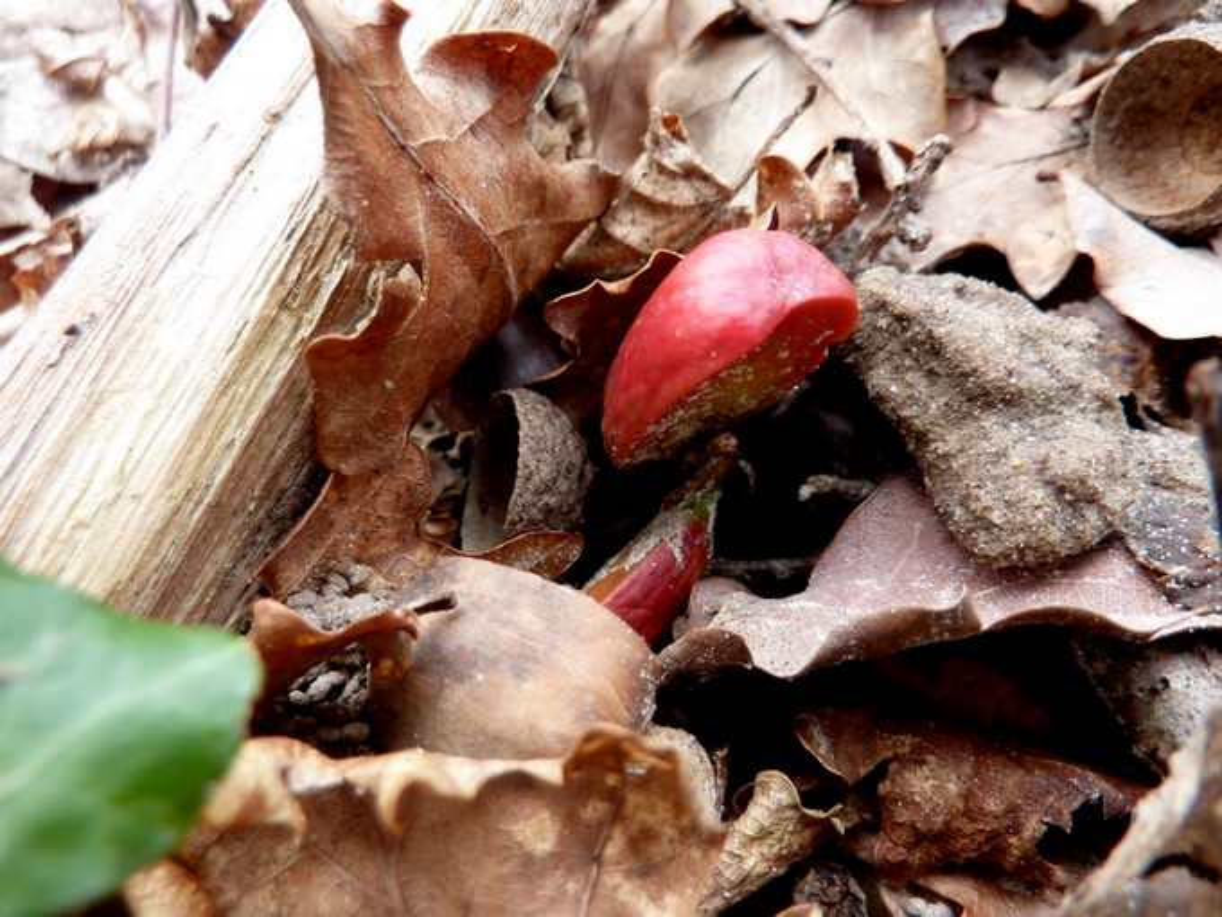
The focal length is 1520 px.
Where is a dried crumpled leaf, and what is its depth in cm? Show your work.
Position in the image: (920, 596)
Endpoints: (662, 655), (1217, 617)
Size in the image = √((1217 - 662)² + (655 - 617)²) = 556 px
True size ≈ 4.8 cm
Distance from the camera = focal length × true size / size in the image = 1520 × 4.8 / 556 = 13.1 cm
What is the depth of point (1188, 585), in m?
0.13
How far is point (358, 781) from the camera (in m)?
0.11
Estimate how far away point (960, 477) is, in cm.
13.5
